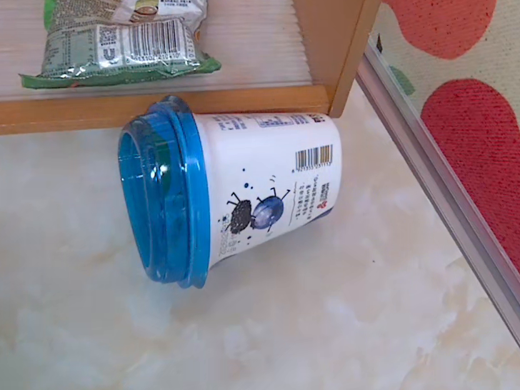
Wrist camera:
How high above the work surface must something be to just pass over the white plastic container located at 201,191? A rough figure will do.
9 cm.
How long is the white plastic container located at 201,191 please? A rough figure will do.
13 cm.
